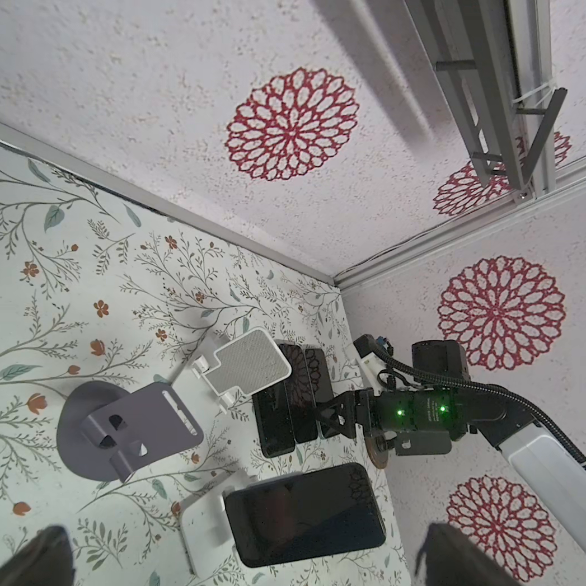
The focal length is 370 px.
Query: For the grey-purple phone stand located at column 118, row 428, what's the left/right correction for the gripper?
Options: 0.103 m to the left | 0.103 m to the right
Result: 0.103 m to the left
Query: What's the distance between the gripper's fingertips and the dark phone located at column 271, row 400?
Options: 0.449 m | 0.678 m
Result: 0.449 m
Query: Give me the fingertip distance to the white stand located at column 204, row 521.
Options: 0.035 m | 0.329 m | 0.155 m | 0.073 m
Result: 0.329 m
Query: How far does the hand need to go straight ahead to be even with the grey-purple phone stand located at column 118, row 428?
Options: 0.290 m | 0.483 m | 0.174 m
Result: 0.174 m
